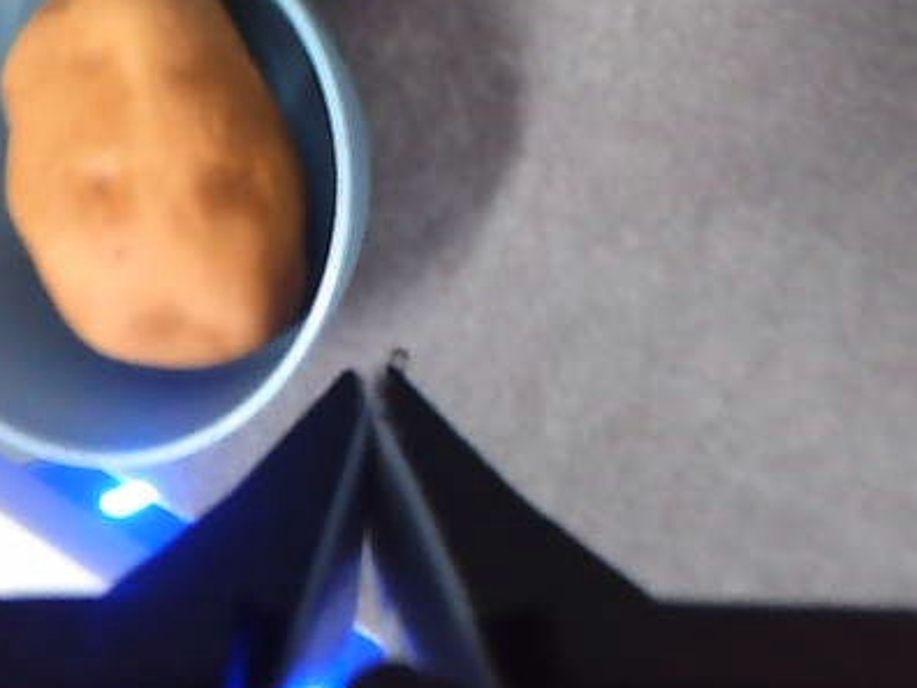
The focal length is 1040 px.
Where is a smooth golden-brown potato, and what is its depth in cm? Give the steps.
Pixel: (153, 165)
Edges: (19, 232), (276, 109)
Size in the image = sqrt((276 - 19)^2 + (232 - 109)^2) = 285 px
True size ≈ 6.2 cm
Depth = focal length * true size / size in the image = 1040 * 6.2 / 285 = 22.6 cm
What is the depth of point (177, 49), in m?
0.226
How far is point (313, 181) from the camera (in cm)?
26.1
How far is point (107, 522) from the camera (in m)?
0.302
